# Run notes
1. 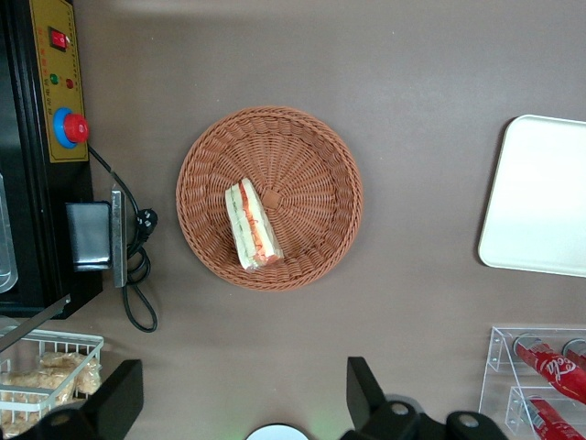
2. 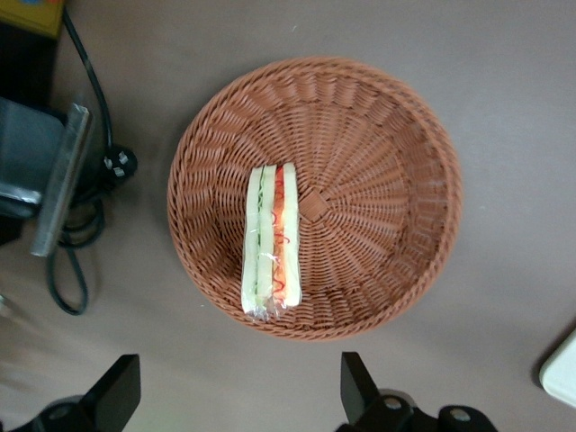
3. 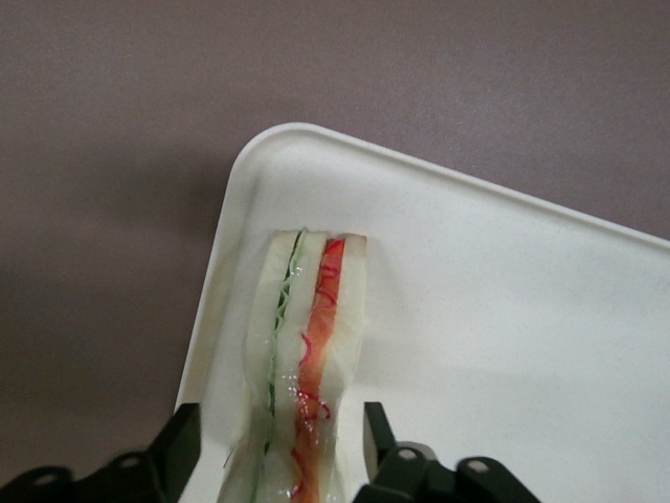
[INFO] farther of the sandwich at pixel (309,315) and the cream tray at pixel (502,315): The cream tray.
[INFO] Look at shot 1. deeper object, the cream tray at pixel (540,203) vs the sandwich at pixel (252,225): The cream tray.
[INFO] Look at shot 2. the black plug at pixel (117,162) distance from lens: 36.3 centimetres.
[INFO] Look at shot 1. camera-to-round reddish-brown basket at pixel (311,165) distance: 58.3 centimetres.
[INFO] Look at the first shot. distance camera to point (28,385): 57.1 centimetres.
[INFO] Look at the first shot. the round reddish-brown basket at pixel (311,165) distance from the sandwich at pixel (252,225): 14.5 centimetres.
